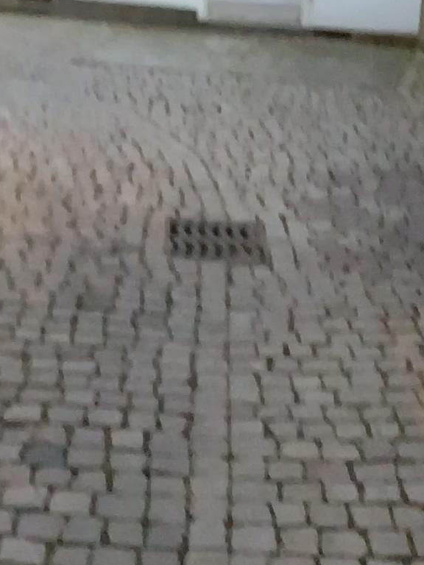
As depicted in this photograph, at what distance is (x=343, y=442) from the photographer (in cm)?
292

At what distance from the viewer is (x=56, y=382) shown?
10.3 feet

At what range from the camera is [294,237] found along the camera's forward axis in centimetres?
435

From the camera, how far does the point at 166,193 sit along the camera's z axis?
4798 millimetres

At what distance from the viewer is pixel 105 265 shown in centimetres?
398

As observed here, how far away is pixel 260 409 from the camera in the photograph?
10.1 ft

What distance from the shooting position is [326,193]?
4916mm

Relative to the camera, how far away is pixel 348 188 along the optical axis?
501cm
